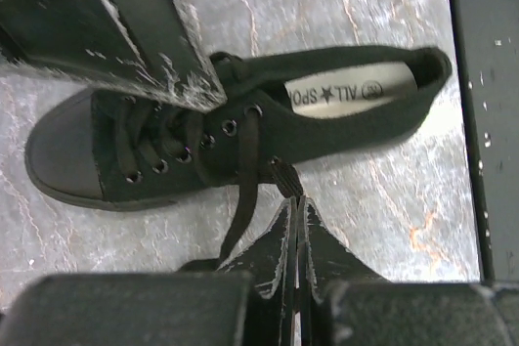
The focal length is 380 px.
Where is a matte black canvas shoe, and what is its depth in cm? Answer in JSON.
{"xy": [108, 151], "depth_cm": 22.0}
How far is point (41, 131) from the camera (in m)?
0.225
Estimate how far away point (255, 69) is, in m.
0.202
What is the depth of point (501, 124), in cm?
24.9
